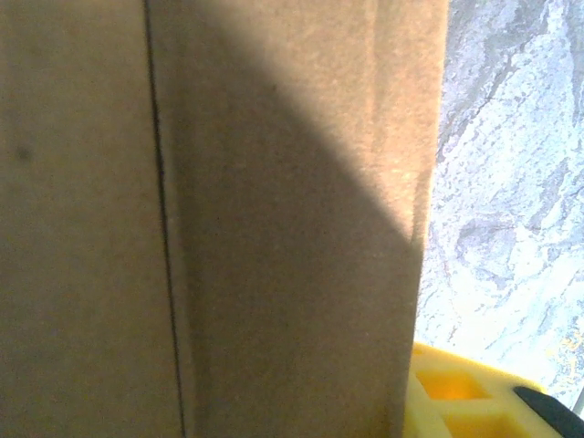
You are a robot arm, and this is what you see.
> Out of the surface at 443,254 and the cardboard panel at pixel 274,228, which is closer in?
cardboard panel at pixel 274,228
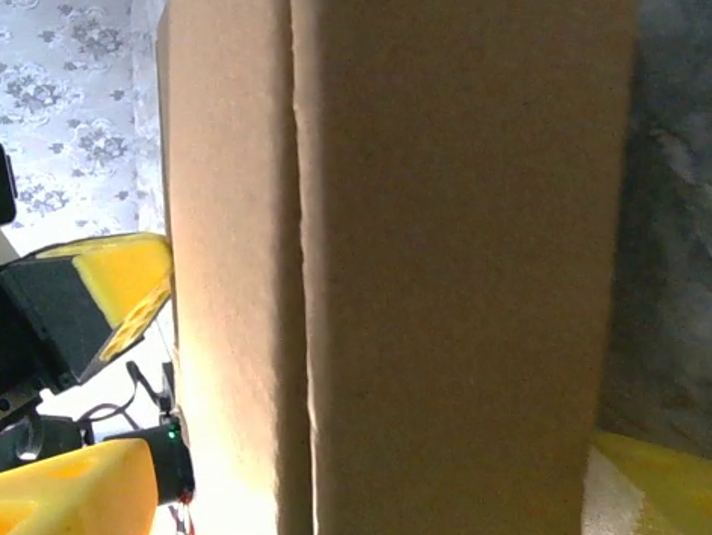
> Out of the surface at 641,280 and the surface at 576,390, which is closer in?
surface at 576,390
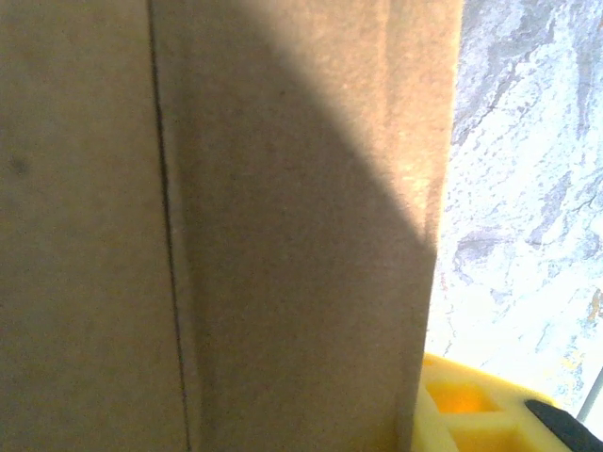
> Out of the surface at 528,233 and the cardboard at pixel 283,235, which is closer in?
cardboard at pixel 283,235
